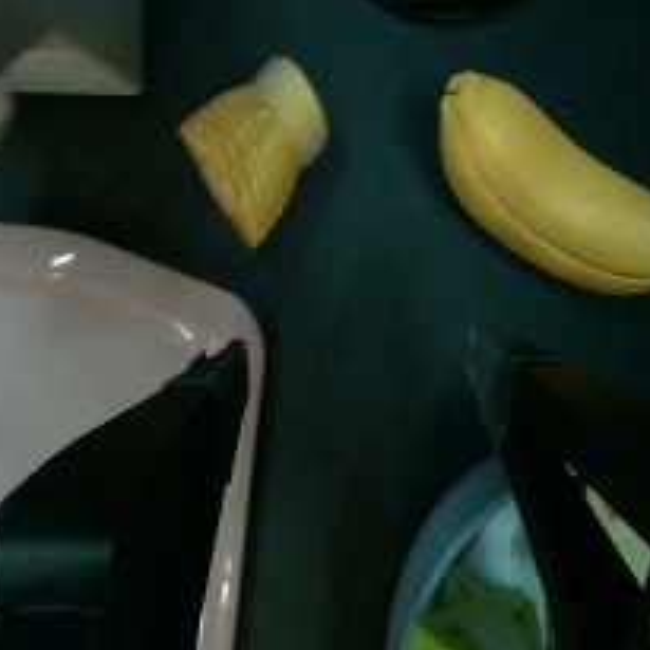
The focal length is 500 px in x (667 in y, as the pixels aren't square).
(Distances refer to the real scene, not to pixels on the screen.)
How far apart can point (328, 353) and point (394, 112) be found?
0.261 ft

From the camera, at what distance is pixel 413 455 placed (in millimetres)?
207

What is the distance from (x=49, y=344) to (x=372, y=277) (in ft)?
0.42

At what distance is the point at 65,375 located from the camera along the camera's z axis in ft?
0.64

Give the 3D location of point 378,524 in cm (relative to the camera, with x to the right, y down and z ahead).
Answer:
(2.2, 6.2, 20.8)

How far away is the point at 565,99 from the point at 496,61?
32mm

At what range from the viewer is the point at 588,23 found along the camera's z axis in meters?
0.21

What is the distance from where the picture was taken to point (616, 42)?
0.677 feet

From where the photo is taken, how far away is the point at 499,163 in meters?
0.18

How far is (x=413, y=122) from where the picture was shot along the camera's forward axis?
203 mm

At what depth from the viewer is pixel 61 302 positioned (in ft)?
0.64

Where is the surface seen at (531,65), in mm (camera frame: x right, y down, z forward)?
(88, -83, 206)

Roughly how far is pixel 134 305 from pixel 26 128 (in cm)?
7.3

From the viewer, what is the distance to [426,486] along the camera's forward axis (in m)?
0.21

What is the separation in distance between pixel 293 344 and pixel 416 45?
0.348ft

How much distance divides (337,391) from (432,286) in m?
0.05

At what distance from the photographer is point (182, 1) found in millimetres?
202

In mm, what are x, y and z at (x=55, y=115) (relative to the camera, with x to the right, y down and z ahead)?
(-110, -64, 202)
